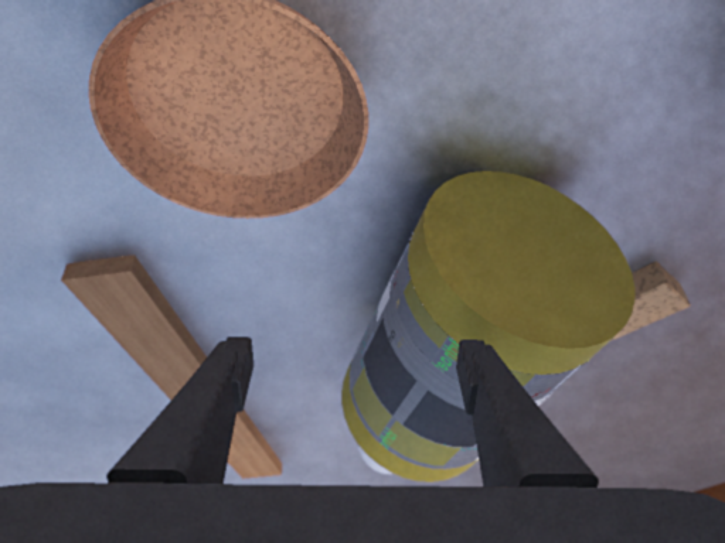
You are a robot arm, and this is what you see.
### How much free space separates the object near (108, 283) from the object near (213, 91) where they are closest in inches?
2 inches

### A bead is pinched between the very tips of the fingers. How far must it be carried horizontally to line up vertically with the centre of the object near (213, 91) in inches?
2 inches

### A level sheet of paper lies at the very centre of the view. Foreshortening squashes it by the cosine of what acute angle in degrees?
52°

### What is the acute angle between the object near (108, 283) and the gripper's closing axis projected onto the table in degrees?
81°

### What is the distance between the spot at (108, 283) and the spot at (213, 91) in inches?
4 inches

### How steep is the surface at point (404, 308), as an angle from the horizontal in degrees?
76°

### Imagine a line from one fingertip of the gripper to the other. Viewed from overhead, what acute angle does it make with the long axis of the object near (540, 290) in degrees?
76°

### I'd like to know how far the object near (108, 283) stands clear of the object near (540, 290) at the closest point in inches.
3 inches

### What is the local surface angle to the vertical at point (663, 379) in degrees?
90°

